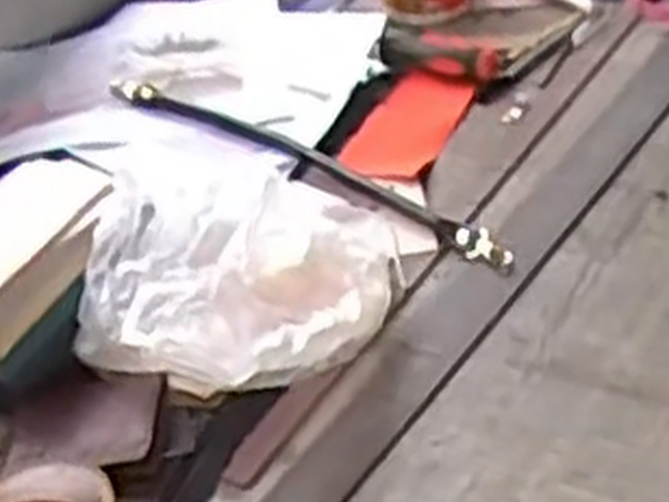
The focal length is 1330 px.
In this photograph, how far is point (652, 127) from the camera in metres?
1.086

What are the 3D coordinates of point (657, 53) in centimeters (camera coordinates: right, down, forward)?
(27.9, -17.0, 115.8)

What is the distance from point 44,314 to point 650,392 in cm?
39.1

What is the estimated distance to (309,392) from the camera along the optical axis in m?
0.868

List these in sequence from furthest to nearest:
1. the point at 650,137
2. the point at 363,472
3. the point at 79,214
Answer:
1. the point at 650,137
2. the point at 79,214
3. the point at 363,472

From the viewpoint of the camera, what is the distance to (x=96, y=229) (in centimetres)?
87.9

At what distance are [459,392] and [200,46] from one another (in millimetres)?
528

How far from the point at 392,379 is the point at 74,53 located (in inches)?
22.81

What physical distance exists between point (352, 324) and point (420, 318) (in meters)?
0.076

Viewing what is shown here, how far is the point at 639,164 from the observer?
3.403 ft

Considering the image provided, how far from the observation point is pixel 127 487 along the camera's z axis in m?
0.815

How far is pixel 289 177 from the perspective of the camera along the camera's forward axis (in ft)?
3.471

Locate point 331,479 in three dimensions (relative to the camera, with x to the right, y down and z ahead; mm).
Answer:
(-2, 139, 803)

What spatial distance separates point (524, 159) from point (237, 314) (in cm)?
34.3

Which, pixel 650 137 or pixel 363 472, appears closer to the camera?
pixel 363 472

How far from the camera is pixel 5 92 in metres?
1.259

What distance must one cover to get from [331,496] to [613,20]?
1.944ft

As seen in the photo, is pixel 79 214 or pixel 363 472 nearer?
pixel 363 472

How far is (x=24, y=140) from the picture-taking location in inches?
45.18

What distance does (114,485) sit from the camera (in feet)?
2.627

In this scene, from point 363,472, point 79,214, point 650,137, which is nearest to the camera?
point 363,472

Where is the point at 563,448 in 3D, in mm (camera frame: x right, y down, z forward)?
(140, 121, 803)
